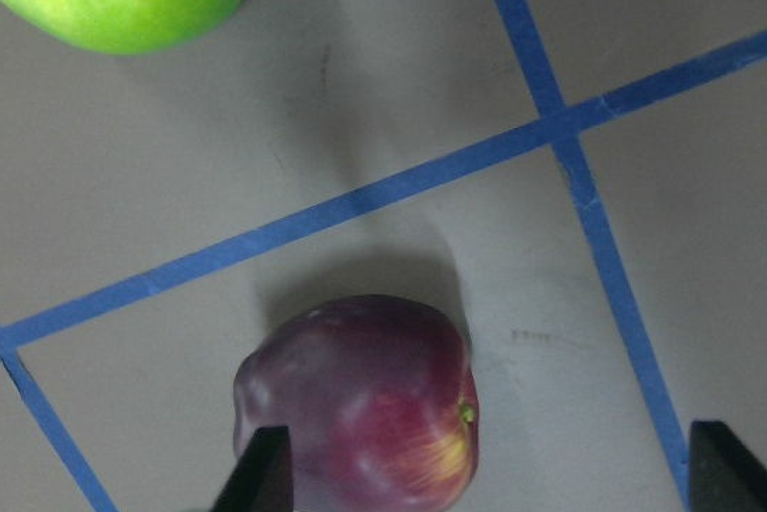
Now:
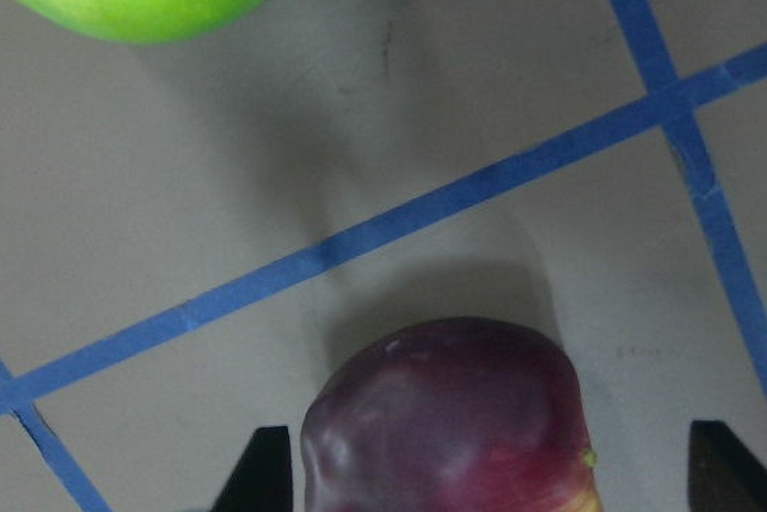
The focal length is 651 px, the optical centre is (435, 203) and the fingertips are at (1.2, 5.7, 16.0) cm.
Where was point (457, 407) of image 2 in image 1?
[357, 362]
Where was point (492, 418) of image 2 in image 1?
[383, 372]
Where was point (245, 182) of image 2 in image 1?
[203, 171]
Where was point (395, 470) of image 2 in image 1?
[304, 410]
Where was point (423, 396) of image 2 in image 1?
[331, 352]
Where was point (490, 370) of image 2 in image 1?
[387, 334]
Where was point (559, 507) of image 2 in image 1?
[430, 444]
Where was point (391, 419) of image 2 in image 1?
[304, 370]
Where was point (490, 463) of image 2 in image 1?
[378, 406]
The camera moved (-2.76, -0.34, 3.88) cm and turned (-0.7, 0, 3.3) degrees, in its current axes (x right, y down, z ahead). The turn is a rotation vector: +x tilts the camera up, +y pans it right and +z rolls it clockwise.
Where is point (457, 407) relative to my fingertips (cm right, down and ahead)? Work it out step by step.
Same point in image 1: (357, 362)
Lens distortion: small
Corrected for the turn = (357, 362) rotated by (0.7, 0, -3.3) degrees = (366, 358)
Disparity in x = 366 − 457 = -91 px
Pixels from centre = 366 − 435 = -69 px
Depth = (focal length × move right − pixels from centre × move ahead) / disparity = (651 × (-2.76) − (-69) × 3.88) / (-91) = (-1796.76 − (-267.72)) / (-91) = -1529.04 / (-91) = 16.8 cm
Right of the camera = (x − centre x) × depth / focal length = (457 − 435) × 16.8 / 651 = 0.6 cm
Down from the camera = (y − centre y) × depth / focal length = (407 − 203) × 16.8 / 651 = 5.3 cm
Offset = (right, down, depth) − fingertips = (0.6, 5.3, 16.8) − (1.2, 5.7, 16.0) = (-0.6, -0.4, 0.8) cm
Would closing now pinch that exact spot? maybe
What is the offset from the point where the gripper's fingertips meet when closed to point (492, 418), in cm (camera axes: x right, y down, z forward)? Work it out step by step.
Same point in image 1: (383, 372)
Lens distortion: small
Corrected for the turn = (383, 372) rotated by (0.7, 0, -3.3) degrees = (393, 366)
Disparity in x = 393 − 492 = -99 px
Pixels from centre = 393 − 435 = -42 px
Depth = (focal length × move right − pixels from centre × move ahead) / disparity = (651 × (-2.76) − (-42) × 3.88) / (-99) = (-1796.76 − (-162.96)) / (-99) = -1633.8 / (-99) = 16.5 cm
Right of the camera = (x − centre x) × depth / focal length = (492 − 435) × 16.5 / 651 = 1.4 cm
Down from the camera = (y − centre y) × depth / focal length = (418 − 203) × 16.5 / 651 = 5.4 cm
Offset = (right, down, depth) − fingertips = (1.4, 5.4, 16.5) − (1.2, 5.7, 16.0) = (0.2, -0.3, 0.5) cm
Would closing now pinch that exact spot? maybe
